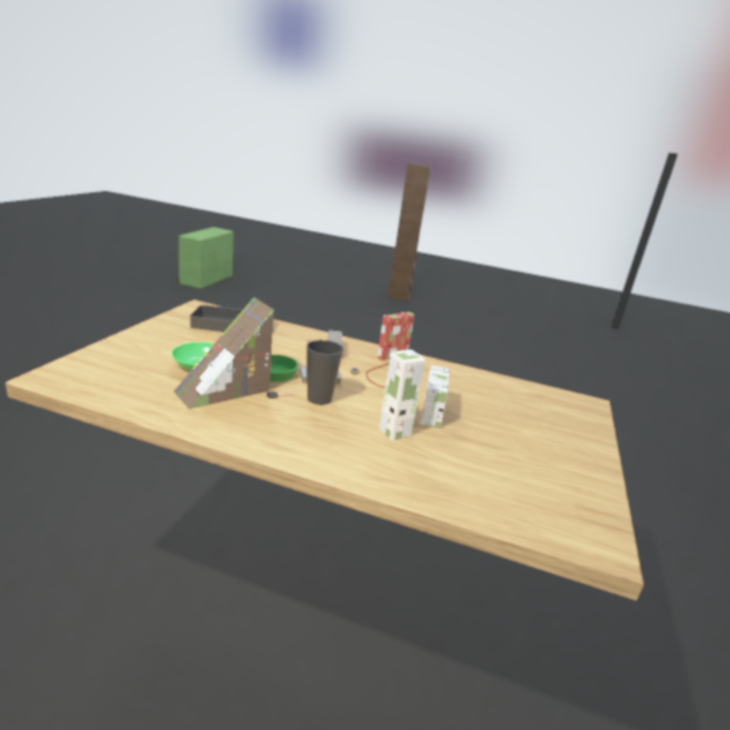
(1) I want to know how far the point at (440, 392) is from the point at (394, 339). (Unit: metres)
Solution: 0.282
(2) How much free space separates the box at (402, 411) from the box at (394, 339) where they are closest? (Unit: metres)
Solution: 0.266
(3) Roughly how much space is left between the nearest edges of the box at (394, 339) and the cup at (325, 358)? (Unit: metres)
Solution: 0.203
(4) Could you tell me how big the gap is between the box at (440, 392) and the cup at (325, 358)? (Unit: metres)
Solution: 0.156
